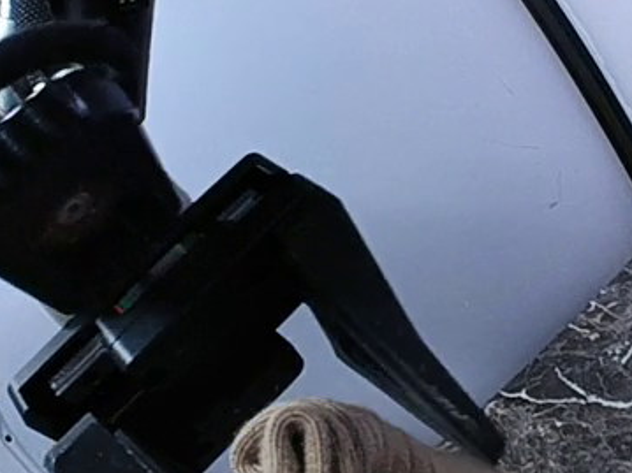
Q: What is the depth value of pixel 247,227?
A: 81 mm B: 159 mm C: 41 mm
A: B: 159 mm
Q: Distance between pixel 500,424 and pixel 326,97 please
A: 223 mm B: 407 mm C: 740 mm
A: B: 407 mm
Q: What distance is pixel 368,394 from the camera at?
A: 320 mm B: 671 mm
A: B: 671 mm
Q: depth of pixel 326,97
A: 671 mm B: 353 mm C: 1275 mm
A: A: 671 mm
